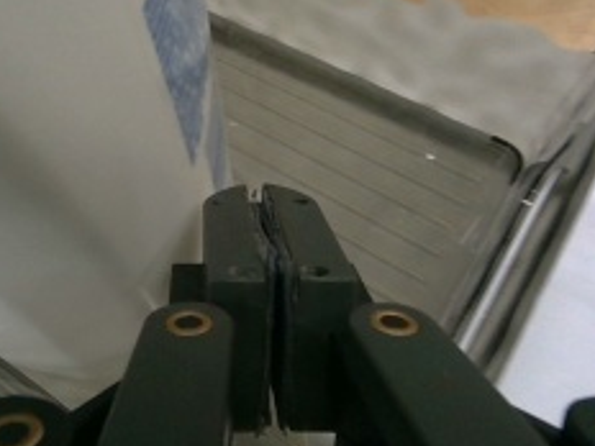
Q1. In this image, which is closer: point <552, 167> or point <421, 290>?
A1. Point <552, 167>

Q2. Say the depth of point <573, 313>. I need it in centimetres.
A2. ~17.5 cm

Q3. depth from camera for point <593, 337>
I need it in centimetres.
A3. ~17.2 cm

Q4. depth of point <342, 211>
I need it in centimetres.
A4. ~18.6 cm

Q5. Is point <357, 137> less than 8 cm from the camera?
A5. No

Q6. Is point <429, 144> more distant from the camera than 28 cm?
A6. No

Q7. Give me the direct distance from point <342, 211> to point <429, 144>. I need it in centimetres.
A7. ~3.9 cm

